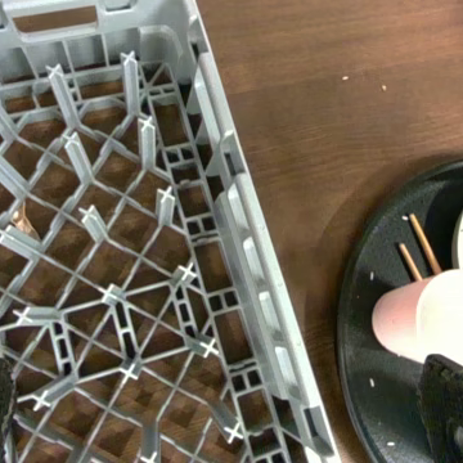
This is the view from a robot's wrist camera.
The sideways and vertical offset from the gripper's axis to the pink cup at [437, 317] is 158 mm right and 115 mm down.
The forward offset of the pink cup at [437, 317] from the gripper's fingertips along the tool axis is 173 mm.
